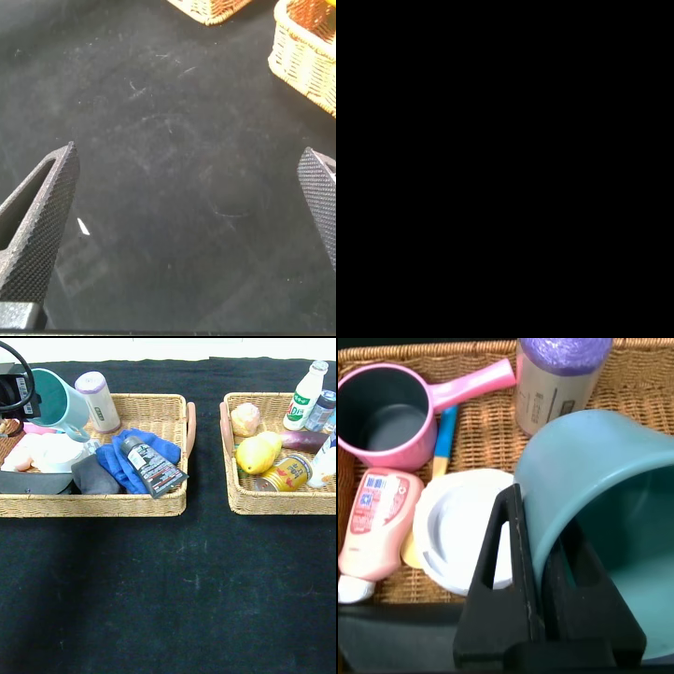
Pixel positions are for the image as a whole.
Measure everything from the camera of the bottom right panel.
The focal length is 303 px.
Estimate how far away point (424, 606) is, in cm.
22.9
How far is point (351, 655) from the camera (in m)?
0.210
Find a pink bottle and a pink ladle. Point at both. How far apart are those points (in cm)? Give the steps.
Pink bottle: pixel (377, 525), depth ≈ 24.4 cm
Pink ladle: pixel (382, 414), depth ≈ 29.3 cm
Offset in the image plane ≈ 10.6 cm
Depth offset = 29.3 − 24.4 = 4.9 cm
Straight-line distance = √(offset in the image plane² + depth offset²) = √(10.6² + 4.9²) = 11.7 cm
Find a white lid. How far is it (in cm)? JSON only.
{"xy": [457, 529], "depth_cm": 24.5}
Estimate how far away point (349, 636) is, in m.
0.212
